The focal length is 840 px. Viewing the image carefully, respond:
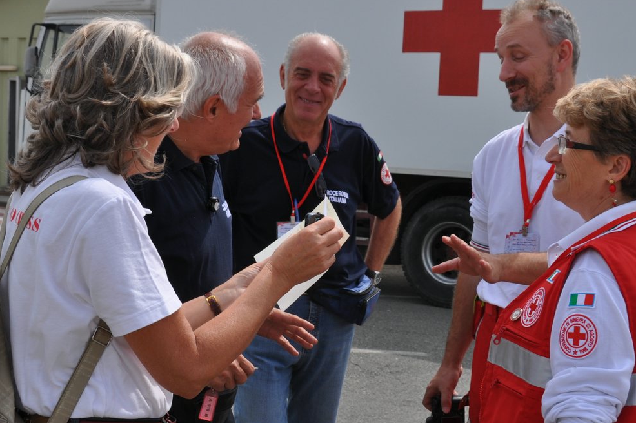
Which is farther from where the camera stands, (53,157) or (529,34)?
(529,34)

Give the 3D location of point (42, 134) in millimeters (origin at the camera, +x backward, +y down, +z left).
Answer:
(-1707, -153, 549)

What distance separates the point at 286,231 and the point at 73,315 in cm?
137

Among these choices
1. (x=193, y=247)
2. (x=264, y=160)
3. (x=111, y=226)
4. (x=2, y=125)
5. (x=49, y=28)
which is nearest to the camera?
(x=111, y=226)

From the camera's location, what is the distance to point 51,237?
5.21 ft

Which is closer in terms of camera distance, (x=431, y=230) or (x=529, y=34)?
(x=529, y=34)

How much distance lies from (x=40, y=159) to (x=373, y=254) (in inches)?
76.2

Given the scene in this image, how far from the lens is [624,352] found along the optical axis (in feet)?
5.20

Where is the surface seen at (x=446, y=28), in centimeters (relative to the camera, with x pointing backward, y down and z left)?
(-791, -174, -122)

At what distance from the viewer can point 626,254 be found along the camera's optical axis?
5.38 ft

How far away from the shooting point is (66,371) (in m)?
1.64

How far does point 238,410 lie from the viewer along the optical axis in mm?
2890

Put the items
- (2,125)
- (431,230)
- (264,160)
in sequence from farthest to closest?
1. (2,125)
2. (431,230)
3. (264,160)

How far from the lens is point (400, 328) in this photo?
7.24 meters

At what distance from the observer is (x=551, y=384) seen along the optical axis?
1.62m

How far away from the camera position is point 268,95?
360 inches

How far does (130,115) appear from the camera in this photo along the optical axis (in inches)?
65.3

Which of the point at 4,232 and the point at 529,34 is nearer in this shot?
the point at 4,232

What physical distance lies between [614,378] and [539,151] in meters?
1.18

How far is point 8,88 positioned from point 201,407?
1751 cm

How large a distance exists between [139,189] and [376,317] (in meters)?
5.58

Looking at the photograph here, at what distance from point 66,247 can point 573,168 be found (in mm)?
1071

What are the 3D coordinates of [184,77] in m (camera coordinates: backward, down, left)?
(-1.76, -0.28, 0.28)
